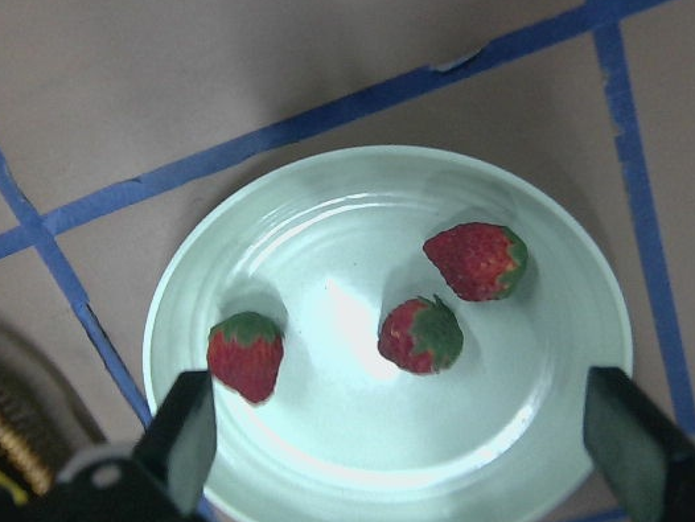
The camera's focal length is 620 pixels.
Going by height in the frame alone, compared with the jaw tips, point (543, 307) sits higher.
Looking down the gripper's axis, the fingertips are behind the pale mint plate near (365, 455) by 0.111 m.
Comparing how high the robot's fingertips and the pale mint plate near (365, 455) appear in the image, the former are higher.
